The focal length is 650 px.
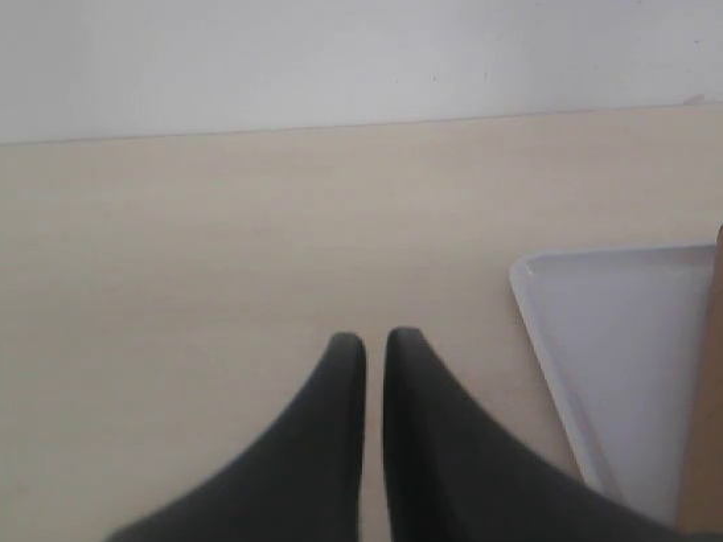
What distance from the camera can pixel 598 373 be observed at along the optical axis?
0.363 m

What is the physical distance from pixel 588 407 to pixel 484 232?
178 mm

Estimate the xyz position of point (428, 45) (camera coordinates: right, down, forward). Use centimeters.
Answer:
(6.5, -21.7, 61.5)

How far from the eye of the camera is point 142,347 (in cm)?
40.4

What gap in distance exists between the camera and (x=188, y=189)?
1.865ft

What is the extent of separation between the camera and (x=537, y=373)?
368mm

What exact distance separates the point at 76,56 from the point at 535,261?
463 millimetres

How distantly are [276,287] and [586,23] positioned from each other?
402 millimetres

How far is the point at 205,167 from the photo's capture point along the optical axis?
0.604m

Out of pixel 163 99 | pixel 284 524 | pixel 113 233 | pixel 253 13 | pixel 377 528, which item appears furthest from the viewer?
pixel 163 99

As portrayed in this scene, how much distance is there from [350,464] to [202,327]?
356 millimetres

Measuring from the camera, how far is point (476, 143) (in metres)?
0.615

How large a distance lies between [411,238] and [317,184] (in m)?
0.120

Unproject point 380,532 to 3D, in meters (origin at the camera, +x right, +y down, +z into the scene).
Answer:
(0.008, 0.116, 0.299)

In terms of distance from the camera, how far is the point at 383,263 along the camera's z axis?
461mm

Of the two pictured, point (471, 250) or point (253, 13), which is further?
point (253, 13)

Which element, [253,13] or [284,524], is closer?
[284,524]

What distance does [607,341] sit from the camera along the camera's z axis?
1.256ft

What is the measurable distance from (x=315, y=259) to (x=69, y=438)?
0.634 ft

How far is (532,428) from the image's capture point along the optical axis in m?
0.336

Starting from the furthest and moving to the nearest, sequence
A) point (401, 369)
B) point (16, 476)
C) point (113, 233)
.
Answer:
point (113, 233) → point (16, 476) → point (401, 369)

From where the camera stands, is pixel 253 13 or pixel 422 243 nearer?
pixel 422 243

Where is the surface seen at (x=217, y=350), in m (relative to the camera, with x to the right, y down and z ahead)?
(-0.087, 0.048, 0.399)
